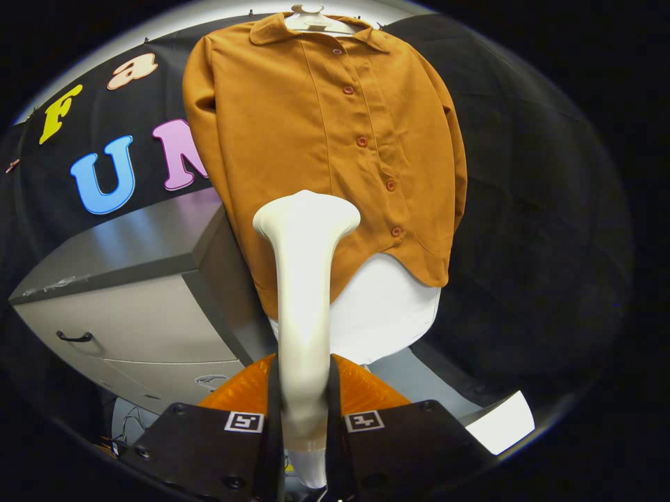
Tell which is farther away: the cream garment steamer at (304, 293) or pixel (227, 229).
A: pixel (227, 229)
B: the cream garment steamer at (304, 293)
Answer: A
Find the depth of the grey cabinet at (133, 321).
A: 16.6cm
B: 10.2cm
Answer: A
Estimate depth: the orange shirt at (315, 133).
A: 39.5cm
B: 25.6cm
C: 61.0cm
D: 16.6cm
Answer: B
